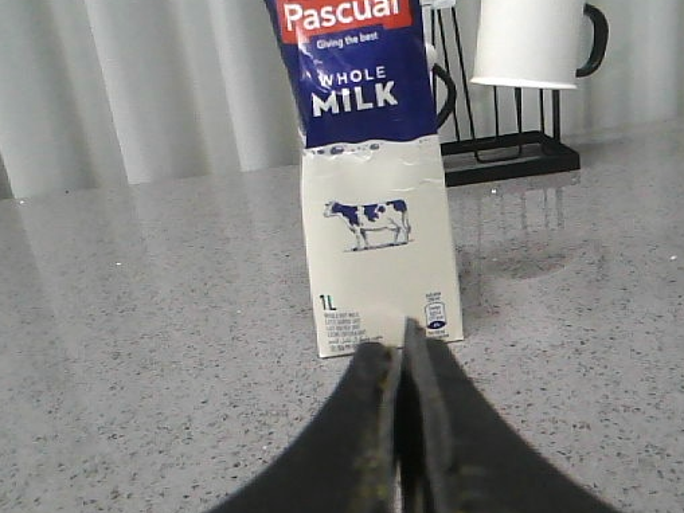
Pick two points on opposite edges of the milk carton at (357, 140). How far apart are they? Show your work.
Real size ≈ 5.9 cm
Opposite edges: (303, 147), (435, 131)
Size in the image = √((435 - 303)² + (147 - 131)²) = 133 px
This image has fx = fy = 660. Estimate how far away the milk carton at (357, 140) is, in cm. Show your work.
Depth = focal length × real size / size in the image = 660 × 5.9 / 133 = 29.3 cm
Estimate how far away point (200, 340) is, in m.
0.373
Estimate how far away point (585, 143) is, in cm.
72.5
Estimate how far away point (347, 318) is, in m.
0.325
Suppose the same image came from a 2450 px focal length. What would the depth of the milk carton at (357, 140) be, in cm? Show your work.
Depth = focal length × real size / size in the image = 2450 × 5.9 / 133 = 108.7 cm
